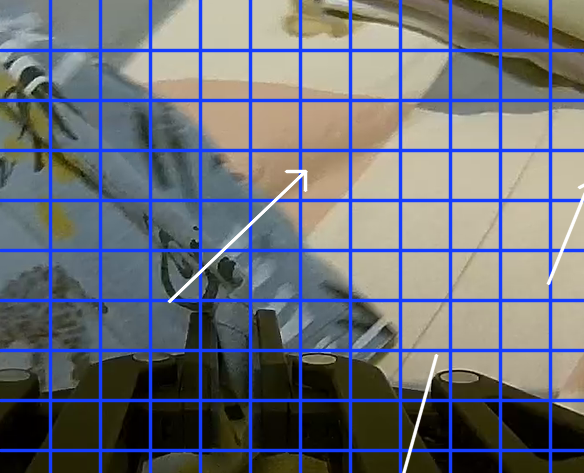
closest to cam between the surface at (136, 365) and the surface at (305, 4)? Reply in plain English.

The surface at (136, 365) sits closer.

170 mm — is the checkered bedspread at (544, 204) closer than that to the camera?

No

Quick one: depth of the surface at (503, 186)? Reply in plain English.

I'd say 247 mm.

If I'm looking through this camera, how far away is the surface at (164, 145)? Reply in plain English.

The depth is 236 mm.

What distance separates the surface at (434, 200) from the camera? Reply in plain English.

Depth: 245 mm.

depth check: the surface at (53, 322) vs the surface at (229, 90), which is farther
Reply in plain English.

The surface at (229, 90), I'd say.

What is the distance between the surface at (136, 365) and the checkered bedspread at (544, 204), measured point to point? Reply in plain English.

approx 200 mm

